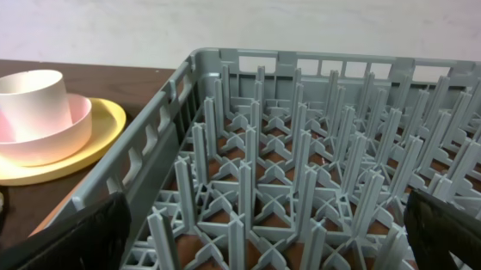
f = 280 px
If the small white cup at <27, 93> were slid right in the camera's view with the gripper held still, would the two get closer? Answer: yes
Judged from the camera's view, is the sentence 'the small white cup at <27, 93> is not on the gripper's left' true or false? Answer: false
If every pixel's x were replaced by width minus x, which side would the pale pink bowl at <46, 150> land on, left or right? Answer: right
